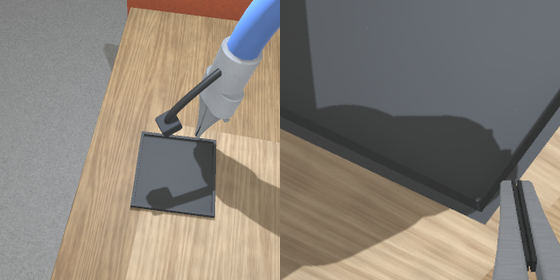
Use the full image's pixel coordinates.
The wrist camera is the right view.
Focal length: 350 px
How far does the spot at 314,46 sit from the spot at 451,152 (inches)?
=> 3.6
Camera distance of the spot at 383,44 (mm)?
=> 174
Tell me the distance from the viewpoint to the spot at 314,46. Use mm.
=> 178
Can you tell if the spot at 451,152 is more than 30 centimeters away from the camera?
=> Nope.
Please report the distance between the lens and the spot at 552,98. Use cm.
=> 17.9
